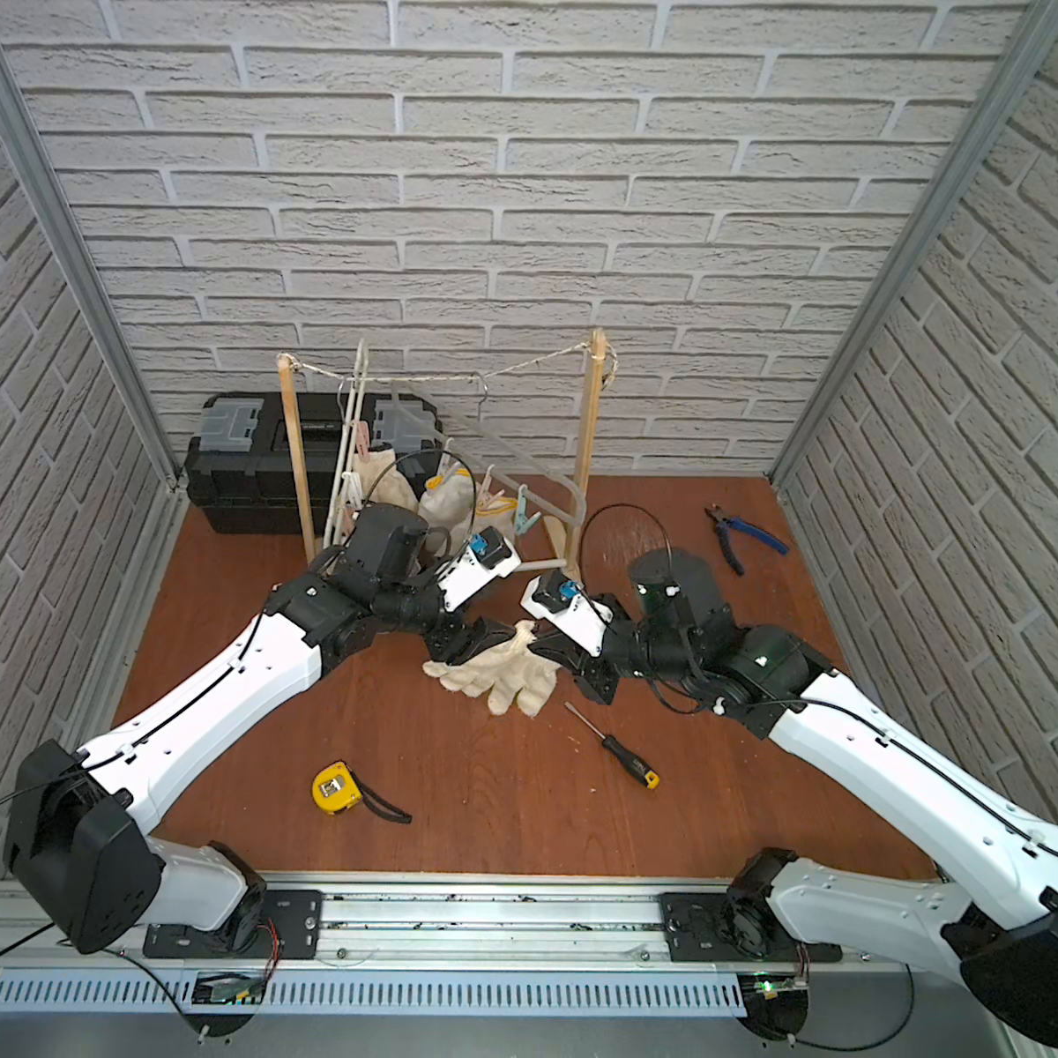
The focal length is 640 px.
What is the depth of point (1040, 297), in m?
0.719
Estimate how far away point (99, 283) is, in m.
0.967
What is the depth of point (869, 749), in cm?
46.3
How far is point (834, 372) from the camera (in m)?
1.061
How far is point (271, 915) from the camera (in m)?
0.755
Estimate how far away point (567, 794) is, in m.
0.859
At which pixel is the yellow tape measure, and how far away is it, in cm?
(336, 786), 83.2 cm
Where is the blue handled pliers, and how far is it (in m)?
(725, 524), 1.147 m
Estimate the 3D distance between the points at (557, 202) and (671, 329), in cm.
29.5
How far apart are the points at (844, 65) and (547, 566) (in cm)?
75.9
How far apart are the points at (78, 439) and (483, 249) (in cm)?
66.8
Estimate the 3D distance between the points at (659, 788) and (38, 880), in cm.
71.3
